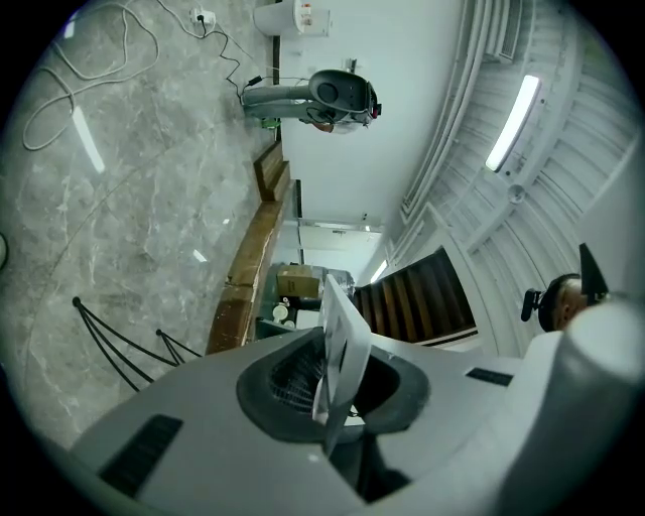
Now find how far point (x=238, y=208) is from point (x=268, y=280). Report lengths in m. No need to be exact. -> ~0.8m
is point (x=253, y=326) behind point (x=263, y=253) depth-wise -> No
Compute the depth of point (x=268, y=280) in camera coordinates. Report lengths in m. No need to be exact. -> It's about 1.5m away.
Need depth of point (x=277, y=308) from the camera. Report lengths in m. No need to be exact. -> It's 1.2m away.
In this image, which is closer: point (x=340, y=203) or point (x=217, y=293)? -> Point (x=217, y=293) is in front.
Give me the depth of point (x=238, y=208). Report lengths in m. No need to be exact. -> It's roughly 1.3m from the lens.
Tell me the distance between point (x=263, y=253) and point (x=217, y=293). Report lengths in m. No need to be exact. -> roughly 0.5m
